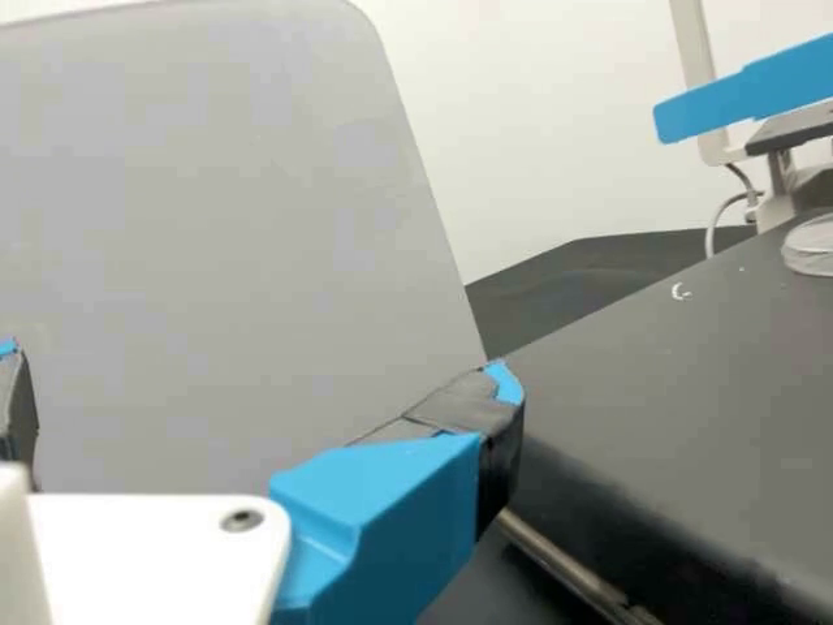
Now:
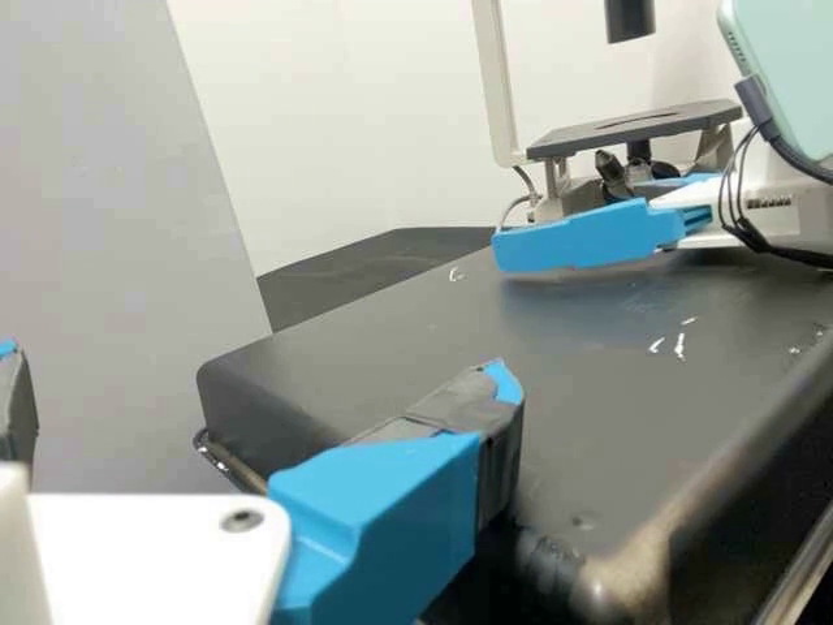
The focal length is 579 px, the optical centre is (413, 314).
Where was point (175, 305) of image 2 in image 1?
[404, 339]
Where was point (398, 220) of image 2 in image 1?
[583, 231]
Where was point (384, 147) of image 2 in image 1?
[564, 159]
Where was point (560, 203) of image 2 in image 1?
[789, 200]
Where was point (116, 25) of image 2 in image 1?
[349, 97]
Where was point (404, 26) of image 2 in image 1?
[581, 34]
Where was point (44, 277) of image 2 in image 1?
[305, 322]
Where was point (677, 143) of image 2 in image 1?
out of view
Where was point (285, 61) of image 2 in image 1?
[463, 91]
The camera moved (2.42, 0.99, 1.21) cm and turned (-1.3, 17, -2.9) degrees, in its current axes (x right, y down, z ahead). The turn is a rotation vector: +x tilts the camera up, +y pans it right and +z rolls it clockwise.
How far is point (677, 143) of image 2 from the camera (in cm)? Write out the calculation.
Match in image 1: out of view, so can't triangulate
Depth ~ 61.4 cm
